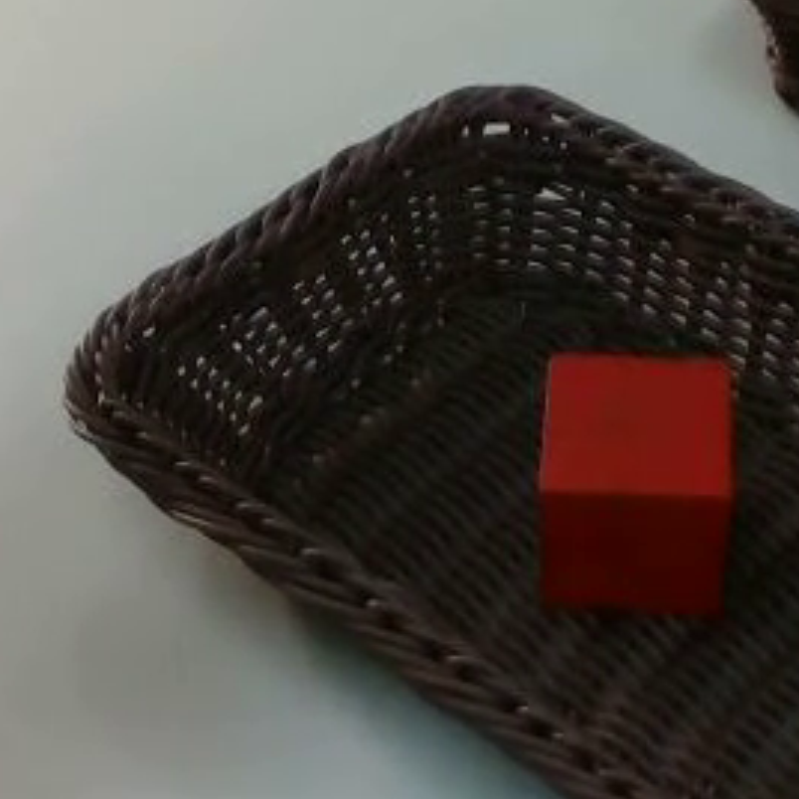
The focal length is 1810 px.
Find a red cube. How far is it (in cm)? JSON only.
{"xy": [639, 466], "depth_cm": 46.7}
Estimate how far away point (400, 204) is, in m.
0.567
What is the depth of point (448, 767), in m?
0.480
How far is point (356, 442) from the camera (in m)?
0.548
